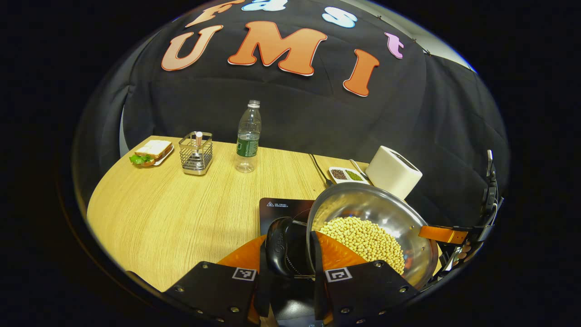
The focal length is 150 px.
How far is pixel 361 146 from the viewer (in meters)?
0.748

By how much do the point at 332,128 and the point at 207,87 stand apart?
2.074 ft

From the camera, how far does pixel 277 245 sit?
4.15 inches

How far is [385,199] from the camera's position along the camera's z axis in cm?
25.1

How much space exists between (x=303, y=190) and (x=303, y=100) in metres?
0.443

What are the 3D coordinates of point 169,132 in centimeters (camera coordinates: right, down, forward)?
(-65.3, -21.3, 55.9)

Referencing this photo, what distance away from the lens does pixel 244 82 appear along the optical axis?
0.492 metres

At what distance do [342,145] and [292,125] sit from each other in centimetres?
29.8

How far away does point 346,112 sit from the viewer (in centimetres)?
61.7

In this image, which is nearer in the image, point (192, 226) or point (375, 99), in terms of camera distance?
point (192, 226)

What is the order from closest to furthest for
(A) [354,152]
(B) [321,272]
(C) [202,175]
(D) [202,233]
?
(B) [321,272] < (D) [202,233] < (C) [202,175] < (A) [354,152]

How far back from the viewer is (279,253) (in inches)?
3.81

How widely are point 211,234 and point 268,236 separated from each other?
188 millimetres

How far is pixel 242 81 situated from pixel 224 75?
0.087m

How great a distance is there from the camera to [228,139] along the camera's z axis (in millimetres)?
646

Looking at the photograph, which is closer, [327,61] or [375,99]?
[327,61]

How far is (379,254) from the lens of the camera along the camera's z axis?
0.177 metres

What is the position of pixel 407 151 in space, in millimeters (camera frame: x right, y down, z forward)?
(800, -121, 747)

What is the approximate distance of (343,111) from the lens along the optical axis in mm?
614

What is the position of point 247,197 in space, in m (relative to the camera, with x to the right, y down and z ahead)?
(-0.106, 0.085, 0.342)

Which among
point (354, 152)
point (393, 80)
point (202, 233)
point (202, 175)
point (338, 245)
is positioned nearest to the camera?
point (338, 245)

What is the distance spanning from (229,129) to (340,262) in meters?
0.685
